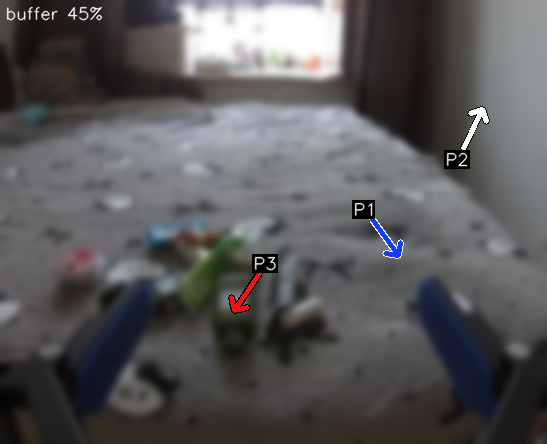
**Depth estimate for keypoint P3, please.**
35.2 centimeters

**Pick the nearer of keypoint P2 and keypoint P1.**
Keypoint P1

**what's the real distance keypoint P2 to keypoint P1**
135.5 centimeters

